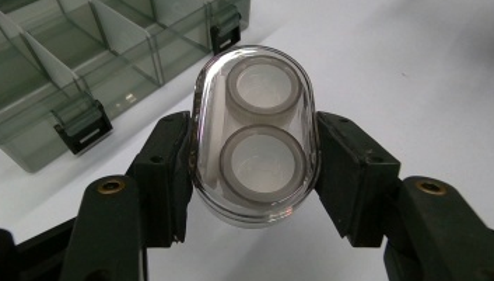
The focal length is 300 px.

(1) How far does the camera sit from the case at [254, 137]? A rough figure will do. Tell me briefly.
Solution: About 3 inches from the camera.
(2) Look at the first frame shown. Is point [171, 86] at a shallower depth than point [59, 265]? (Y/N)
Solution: N
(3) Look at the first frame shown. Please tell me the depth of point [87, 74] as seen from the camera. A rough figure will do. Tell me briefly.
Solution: 6 inches, roughly.
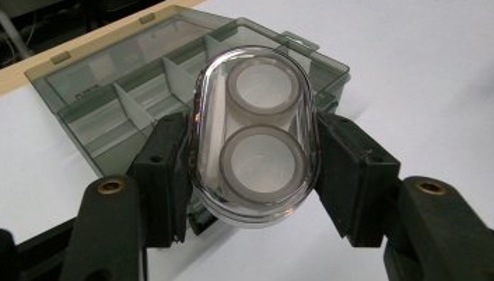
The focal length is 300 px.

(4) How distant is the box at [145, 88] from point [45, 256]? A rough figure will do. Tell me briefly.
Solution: Roughly 9 inches in a straight line.
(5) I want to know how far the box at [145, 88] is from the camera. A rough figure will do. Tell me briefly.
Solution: Close to 11 inches.
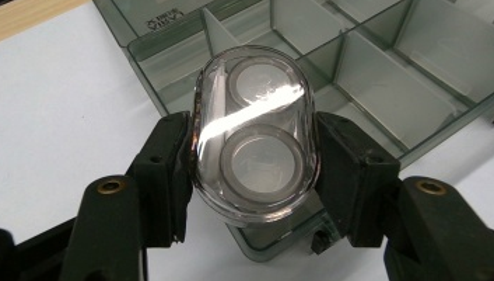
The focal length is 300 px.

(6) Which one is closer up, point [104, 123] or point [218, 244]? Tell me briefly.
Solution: The closer one is point [218, 244].
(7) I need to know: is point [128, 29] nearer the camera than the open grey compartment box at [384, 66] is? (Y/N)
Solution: N
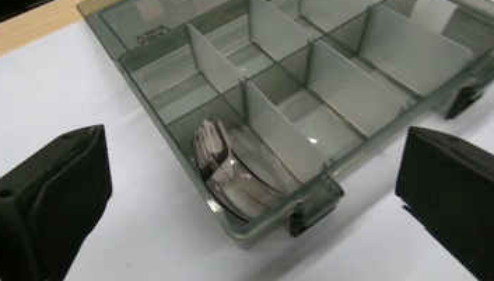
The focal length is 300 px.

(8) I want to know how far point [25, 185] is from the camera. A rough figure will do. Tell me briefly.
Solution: Approximately 2 inches.
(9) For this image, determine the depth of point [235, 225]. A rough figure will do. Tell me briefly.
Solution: Depth: 5 inches.
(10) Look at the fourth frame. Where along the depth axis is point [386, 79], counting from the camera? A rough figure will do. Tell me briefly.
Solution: That's 8 inches.
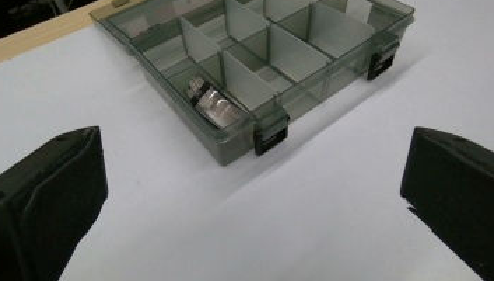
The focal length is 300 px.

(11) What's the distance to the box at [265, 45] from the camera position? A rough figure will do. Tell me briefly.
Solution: Somewhere near 10 inches.
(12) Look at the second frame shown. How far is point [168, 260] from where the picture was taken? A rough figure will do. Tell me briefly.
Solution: Looks like 7 inches.
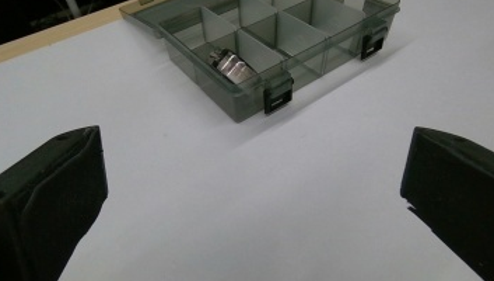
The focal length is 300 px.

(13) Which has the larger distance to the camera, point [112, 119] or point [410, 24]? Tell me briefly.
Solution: Point [410, 24] is deeper.
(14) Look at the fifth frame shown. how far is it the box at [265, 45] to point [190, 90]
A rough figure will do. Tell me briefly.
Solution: About 3 inches apart.
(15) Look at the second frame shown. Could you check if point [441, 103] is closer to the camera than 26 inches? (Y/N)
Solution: Y
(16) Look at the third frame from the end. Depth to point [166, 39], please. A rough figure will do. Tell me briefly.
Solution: Maybe 8 inches.
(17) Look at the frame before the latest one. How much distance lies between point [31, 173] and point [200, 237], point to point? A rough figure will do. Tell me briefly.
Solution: roughly 5 inches
